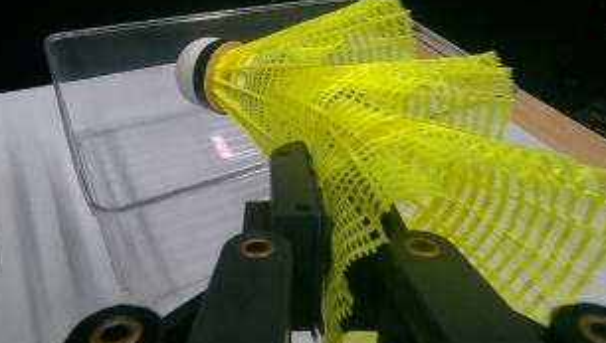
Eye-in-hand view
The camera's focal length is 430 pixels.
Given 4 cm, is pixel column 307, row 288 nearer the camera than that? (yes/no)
No

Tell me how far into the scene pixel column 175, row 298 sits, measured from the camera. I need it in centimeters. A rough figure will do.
22

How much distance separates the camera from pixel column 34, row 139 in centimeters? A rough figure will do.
29

